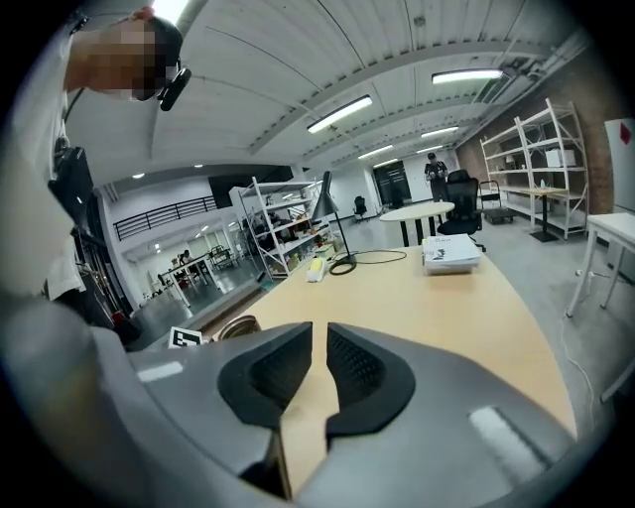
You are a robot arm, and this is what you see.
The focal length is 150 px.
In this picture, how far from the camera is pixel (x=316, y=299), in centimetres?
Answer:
57.8 centimetres
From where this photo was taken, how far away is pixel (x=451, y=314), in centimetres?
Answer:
29.2 centimetres
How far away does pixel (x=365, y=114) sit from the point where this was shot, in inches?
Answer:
93.8 inches
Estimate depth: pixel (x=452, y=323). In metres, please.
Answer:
0.267 metres
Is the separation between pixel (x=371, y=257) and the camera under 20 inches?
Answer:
No
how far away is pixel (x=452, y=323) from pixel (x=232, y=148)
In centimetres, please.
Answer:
346.0 centimetres
